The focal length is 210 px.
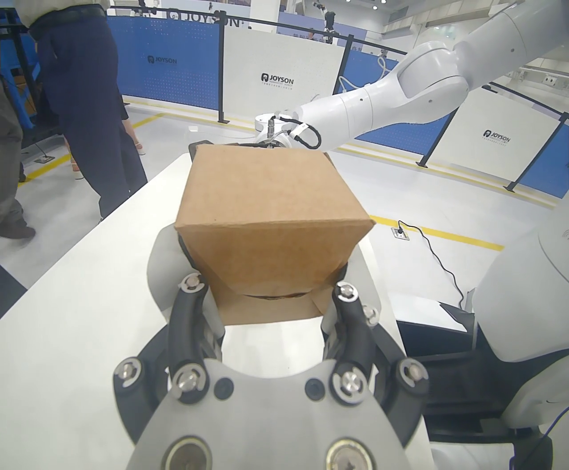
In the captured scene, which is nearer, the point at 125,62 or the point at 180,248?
the point at 180,248

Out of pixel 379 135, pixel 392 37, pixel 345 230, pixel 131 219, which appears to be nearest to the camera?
pixel 345 230

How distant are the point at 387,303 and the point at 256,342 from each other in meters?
0.27

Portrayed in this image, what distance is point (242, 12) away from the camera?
3.13 metres

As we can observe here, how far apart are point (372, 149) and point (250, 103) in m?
1.84

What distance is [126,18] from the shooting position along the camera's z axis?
89.10 inches

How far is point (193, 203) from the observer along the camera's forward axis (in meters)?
0.08

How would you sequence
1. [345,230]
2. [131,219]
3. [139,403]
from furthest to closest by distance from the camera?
1. [131,219]
2. [345,230]
3. [139,403]

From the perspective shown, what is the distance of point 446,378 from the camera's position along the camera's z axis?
0.58m

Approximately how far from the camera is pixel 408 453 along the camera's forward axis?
0.23m

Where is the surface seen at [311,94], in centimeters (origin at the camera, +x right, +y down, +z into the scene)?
(49.4, -180.0, 259.7)

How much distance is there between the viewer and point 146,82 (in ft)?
9.00

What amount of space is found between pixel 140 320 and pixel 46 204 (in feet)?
5.56

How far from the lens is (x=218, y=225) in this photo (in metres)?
0.08

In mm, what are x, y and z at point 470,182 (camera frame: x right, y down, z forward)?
(2682, -761, 2727)

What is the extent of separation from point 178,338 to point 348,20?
5.93 metres

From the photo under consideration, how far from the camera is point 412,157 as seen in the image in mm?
2970

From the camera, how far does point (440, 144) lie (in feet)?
9.17

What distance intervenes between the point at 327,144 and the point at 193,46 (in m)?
3.09

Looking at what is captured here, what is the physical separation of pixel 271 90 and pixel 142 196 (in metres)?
2.79

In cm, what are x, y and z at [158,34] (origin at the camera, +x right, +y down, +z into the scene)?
(-136.0, -244.2, 235.0)

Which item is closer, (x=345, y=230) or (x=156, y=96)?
(x=345, y=230)

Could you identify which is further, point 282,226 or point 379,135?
point 379,135
